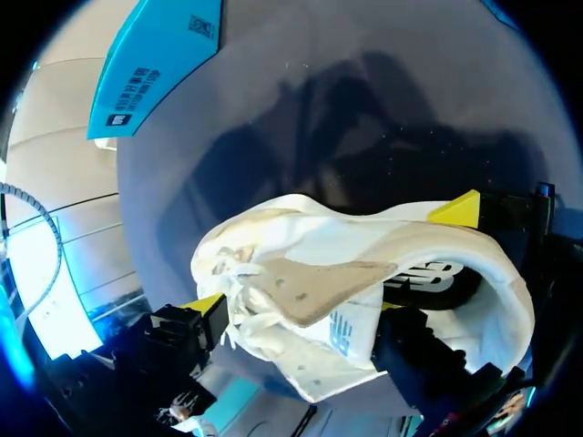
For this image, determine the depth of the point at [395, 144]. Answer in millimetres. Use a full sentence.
From where the picture was taken, the point at [395, 144] is about 128 mm away.
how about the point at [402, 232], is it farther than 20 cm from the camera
no
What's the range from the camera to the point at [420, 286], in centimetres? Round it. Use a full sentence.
Measured from the camera, the point at [420, 286] is 11 cm away.
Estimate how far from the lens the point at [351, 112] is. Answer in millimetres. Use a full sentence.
From where the picture was taken, the point at [351, 112] is about 137 mm away.
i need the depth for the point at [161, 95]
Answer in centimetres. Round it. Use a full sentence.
The camera is separated from the point at [161, 95] by 23 cm.
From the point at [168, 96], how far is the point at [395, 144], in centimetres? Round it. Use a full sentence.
The vector from the point at [168, 96] to the point at [395, 144] has a length of 36 cm.
